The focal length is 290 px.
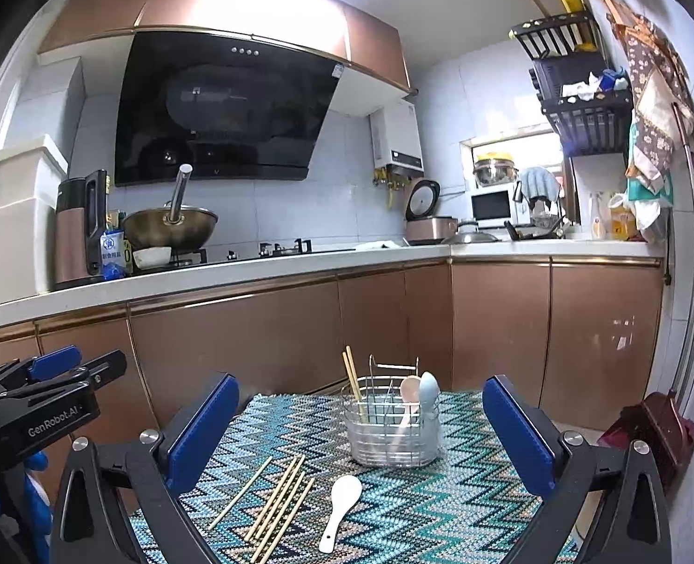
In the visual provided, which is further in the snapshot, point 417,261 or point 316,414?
point 417,261

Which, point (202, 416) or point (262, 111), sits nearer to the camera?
point (202, 416)

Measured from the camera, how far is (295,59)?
0.873 meters

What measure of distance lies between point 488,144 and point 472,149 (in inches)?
5.29

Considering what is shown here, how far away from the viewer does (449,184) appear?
172.3cm

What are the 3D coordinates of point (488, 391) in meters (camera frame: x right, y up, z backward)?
(0.052, -0.040, -0.091)

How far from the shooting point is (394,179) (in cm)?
170.2

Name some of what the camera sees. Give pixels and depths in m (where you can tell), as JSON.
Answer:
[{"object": "zigzag mat", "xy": [447, 510], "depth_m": 0.270}, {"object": "wok", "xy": [168, 229], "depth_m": 0.671}, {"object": "pink spoon", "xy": [407, 390], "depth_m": 0.398}, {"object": "white spoon", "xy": [340, 501], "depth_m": 0.311}, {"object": "wire utensil holder", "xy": [391, 436]}, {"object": "white counter", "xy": [215, 273], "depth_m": 0.601}]

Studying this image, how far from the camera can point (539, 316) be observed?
889mm

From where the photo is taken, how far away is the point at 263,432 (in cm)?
51.1

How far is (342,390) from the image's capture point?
83.5 centimetres

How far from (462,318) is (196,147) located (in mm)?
1316

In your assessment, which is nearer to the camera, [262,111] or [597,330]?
[597,330]

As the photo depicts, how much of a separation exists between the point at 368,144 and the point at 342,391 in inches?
56.56

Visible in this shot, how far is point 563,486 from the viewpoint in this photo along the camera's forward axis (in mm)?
37

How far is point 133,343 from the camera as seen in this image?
0.484m

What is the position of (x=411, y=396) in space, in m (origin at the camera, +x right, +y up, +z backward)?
(0.094, -0.169, -0.393)

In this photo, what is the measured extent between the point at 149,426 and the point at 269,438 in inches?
12.27
